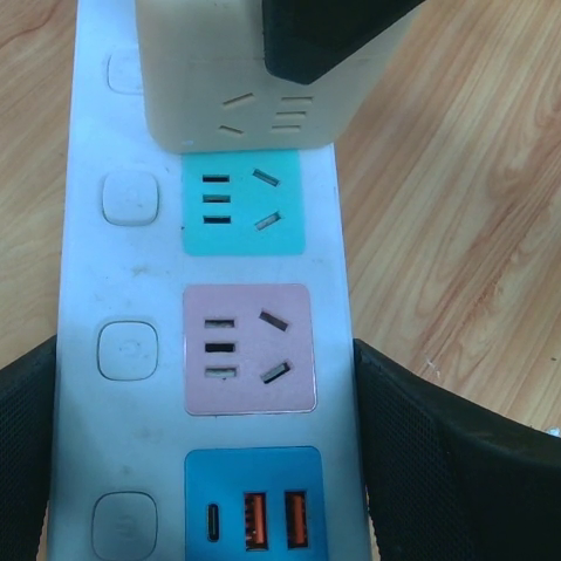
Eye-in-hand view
Vertical direction in the photo, the beige plug at x=221, y=105 to the white power strip at x=170, y=450: down.
Toward the socket at x=245, y=321, the beige plug at x=221, y=105 must move in the image in this vertical direction: down.
